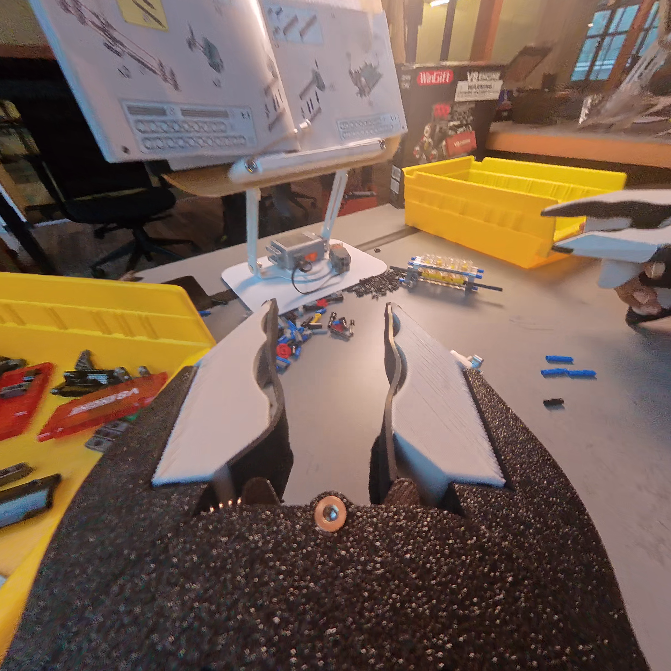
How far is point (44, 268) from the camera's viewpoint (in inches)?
58.15

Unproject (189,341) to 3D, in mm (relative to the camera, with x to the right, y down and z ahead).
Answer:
(-126, 5, 243)

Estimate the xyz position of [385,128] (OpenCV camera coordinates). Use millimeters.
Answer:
(65, -270, 366)

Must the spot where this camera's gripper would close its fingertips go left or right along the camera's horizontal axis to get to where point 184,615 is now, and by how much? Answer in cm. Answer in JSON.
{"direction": "left", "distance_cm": 2.2}

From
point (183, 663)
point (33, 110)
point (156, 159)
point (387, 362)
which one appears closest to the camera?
point (183, 663)

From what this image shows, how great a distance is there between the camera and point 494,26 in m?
2.88

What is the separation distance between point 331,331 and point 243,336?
0.22 m

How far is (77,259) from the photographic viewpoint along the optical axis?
2087 millimetres

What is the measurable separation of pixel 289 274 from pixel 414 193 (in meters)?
0.31

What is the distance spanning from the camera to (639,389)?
25.7cm

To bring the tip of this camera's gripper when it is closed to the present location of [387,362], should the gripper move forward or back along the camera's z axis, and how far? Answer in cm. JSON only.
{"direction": "back", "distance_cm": 2.5}

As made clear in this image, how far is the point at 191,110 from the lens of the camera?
8.35 inches

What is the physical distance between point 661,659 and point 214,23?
467mm

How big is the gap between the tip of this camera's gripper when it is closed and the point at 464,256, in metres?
0.41

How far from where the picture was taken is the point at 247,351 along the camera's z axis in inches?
3.92

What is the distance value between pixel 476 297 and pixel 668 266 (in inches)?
6.82

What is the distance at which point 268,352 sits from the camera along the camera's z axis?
10.2 centimetres

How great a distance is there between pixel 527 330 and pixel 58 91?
71.30 inches

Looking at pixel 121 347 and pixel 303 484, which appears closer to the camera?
pixel 303 484

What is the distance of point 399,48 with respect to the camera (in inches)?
26.49

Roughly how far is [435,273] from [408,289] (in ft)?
0.14

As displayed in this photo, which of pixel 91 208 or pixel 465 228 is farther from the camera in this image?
pixel 91 208

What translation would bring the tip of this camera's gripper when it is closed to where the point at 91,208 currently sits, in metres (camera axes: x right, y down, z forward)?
(-1.300, -0.665, 1.349)

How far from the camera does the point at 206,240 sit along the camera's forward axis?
2309 millimetres

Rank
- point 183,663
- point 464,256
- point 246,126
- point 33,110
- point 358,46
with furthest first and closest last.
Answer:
point 33,110 → point 464,256 → point 358,46 → point 246,126 → point 183,663

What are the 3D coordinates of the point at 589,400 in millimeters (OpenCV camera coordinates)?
(226, 58, 250)
